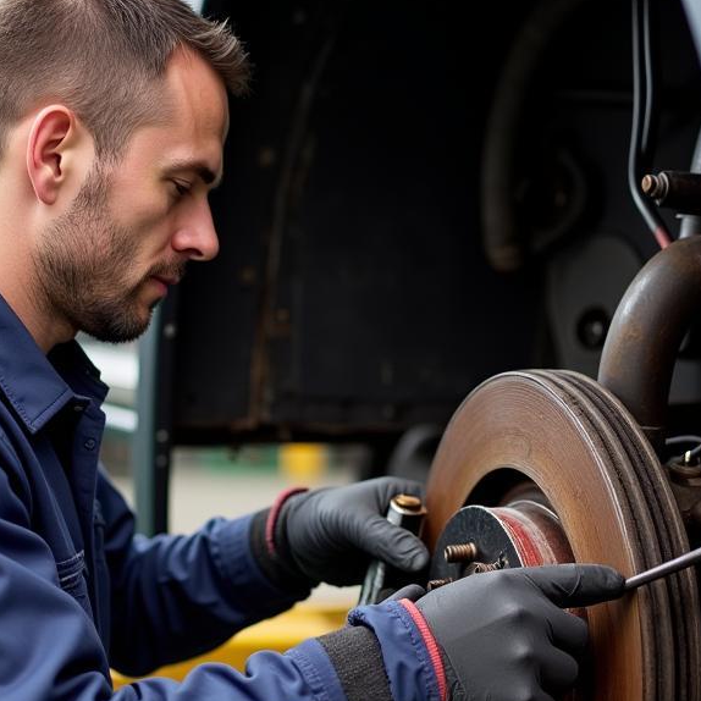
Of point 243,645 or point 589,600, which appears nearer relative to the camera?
point 589,600

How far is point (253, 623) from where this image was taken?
174cm

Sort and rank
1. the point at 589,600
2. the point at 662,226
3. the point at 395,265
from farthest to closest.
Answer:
1. the point at 395,265
2. the point at 662,226
3. the point at 589,600

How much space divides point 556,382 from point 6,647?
0.52 metres

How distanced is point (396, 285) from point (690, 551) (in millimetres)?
956

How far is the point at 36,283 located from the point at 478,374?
36.4 inches

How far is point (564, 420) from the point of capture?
125cm

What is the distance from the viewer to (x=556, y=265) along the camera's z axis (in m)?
2.07

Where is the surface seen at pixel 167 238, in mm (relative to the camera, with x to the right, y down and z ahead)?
(-159, -97, 1338)

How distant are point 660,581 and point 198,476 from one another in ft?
24.4

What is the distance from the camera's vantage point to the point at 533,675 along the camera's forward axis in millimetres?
1118

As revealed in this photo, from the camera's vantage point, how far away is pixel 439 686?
1.12 m

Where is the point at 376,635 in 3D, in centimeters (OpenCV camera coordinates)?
(2, 21, 114)

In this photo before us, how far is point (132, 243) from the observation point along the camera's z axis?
1.31m

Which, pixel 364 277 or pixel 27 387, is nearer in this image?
pixel 27 387

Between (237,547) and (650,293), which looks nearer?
(650,293)

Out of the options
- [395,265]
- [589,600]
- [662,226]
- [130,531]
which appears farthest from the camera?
[395,265]

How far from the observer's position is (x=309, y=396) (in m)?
2.04

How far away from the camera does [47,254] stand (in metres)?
1.30

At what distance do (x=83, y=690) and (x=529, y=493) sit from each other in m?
0.49

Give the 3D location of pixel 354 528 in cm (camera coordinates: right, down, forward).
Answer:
(0, 18, 157)

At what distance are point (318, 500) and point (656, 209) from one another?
47cm

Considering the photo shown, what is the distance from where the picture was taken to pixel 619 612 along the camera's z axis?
1176 millimetres
